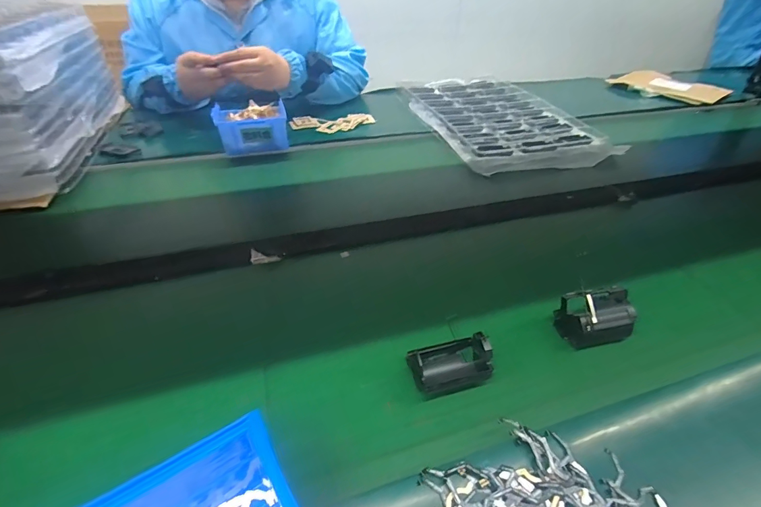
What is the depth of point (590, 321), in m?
0.39
